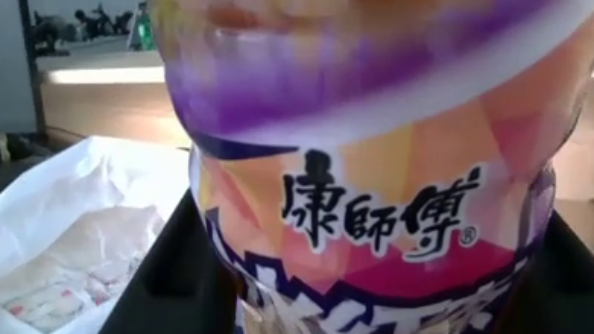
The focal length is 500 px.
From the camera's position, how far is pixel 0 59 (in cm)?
70.3

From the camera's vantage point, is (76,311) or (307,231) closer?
(307,231)

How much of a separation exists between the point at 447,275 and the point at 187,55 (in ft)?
0.15

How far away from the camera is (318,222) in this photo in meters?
0.07

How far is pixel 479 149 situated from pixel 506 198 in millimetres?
11

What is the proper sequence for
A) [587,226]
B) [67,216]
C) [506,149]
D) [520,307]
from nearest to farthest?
[506,149] < [520,307] < [587,226] < [67,216]

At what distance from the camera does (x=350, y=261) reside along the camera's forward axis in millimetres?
69

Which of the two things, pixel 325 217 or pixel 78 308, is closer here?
pixel 325 217

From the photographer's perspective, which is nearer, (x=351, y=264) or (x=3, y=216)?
(x=351, y=264)

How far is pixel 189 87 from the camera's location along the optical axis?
0.215ft

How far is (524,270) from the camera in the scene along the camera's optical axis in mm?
82

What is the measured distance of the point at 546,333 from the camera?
0.07m

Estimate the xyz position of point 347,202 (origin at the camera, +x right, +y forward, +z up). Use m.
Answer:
(0.007, 0.064, -0.005)

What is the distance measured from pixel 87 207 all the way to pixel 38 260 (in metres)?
0.08

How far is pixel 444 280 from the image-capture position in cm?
7.1

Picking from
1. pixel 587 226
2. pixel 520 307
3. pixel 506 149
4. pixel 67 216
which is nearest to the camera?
pixel 506 149

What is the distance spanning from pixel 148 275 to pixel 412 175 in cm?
4.8

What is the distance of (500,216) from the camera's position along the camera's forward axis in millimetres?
68

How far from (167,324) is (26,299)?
0.49m

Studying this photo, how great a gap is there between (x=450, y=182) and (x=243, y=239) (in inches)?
1.22

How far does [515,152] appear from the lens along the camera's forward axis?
0.06m

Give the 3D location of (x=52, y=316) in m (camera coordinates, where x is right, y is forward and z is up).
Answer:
(-0.217, 0.454, -0.133)

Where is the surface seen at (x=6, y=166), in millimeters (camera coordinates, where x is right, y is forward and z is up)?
(-499, 884, 1)
